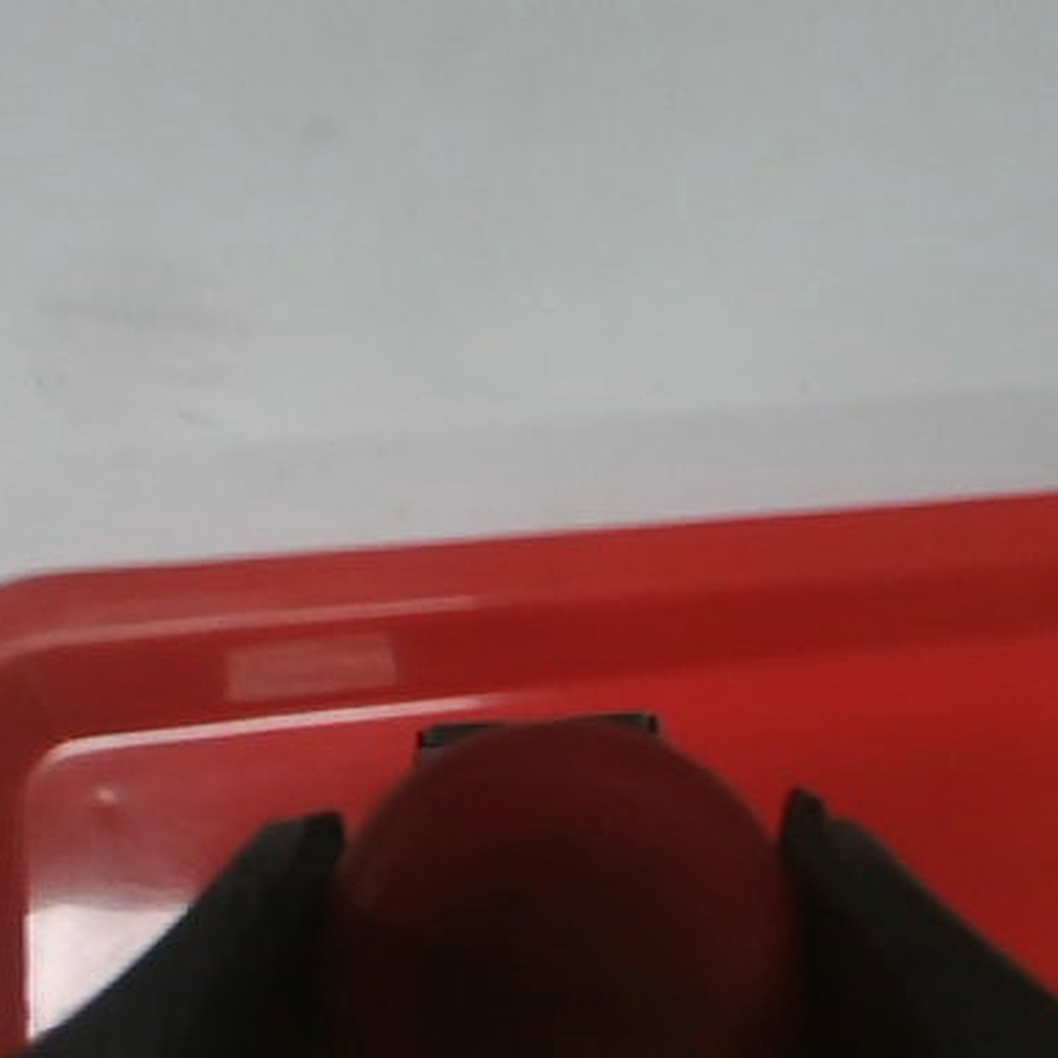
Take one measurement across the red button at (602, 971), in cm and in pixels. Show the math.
Actual size ≈ 3.6 cm
Edges: (323, 991), (793, 959)
Size in pixels = √((793 − 323)² + (991 − 959)²) = 471 px
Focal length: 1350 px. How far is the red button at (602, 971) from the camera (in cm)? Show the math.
Depth = focal length × actual size / size in pixels = 1350 × 3.6 / 471 = 10.3 cm
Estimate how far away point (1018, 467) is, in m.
0.294
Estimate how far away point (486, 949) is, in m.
0.101
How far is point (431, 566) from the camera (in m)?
0.235
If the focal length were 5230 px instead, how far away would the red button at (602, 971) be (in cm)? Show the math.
Depth = focal length × actual size / size in pixels = 5230 × 3.6 / 471 = 40.0 cm
